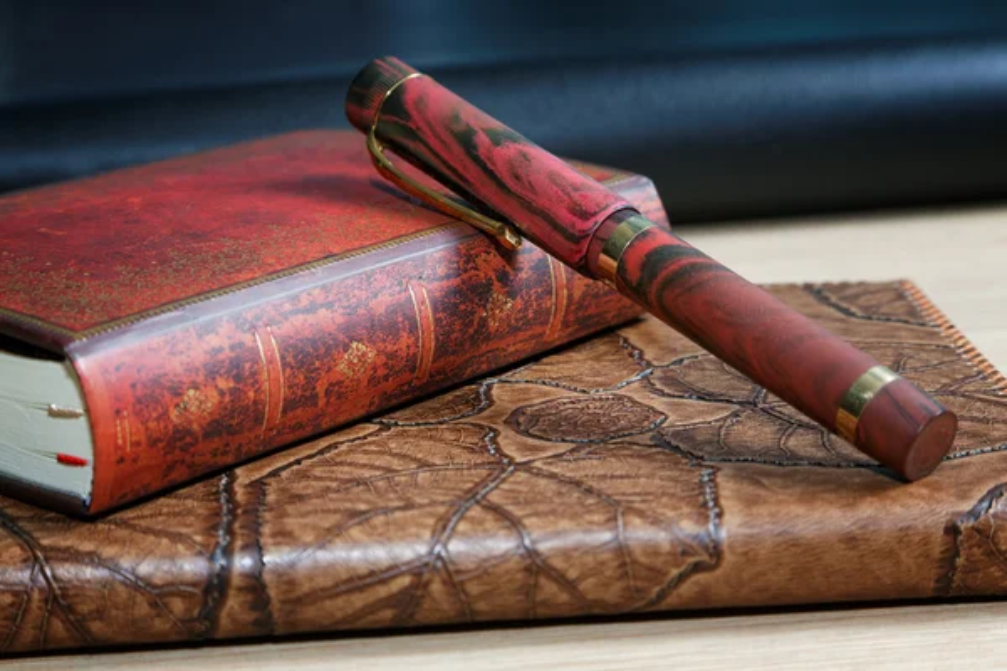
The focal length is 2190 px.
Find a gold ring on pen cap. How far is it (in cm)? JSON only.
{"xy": [860, 400], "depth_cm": 36.7}
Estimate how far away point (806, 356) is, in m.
0.37
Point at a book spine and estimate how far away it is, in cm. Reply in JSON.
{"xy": [324, 353], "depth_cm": 40.1}
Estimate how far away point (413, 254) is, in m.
0.42
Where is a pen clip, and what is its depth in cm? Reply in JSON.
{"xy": [438, 198], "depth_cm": 44.0}
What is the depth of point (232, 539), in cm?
36.6
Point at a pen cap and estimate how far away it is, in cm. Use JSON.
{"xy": [480, 158], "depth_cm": 43.0}
